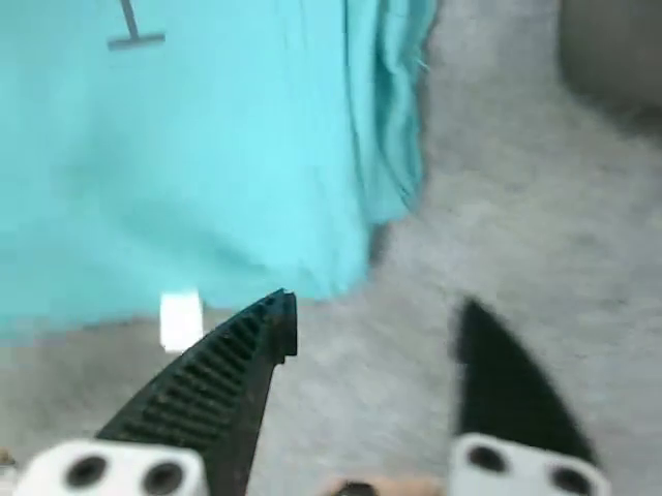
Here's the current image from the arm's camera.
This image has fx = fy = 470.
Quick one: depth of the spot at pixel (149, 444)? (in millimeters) It's about 80mm away.
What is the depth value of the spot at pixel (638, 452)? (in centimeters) Somewhere near 21.7cm.
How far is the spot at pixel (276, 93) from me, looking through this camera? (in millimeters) Estimated at 155mm.
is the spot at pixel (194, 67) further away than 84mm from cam yep
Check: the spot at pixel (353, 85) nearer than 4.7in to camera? nope
